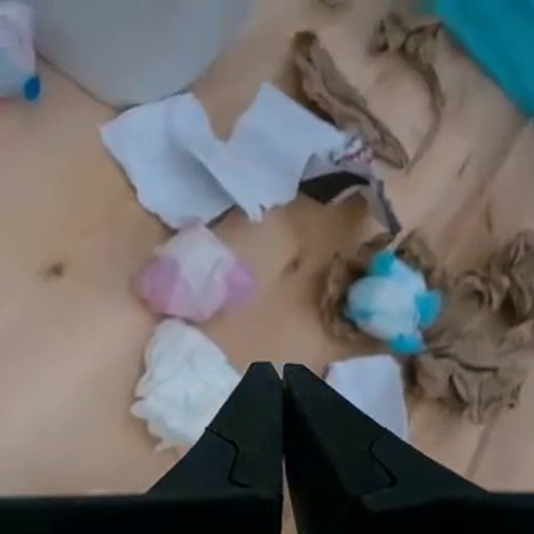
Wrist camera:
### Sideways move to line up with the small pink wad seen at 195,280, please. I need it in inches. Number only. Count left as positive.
1.2

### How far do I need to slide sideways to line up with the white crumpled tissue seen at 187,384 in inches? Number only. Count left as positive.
1.3

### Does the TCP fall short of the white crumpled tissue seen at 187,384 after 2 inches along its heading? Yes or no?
yes

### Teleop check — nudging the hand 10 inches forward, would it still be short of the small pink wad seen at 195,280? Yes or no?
no

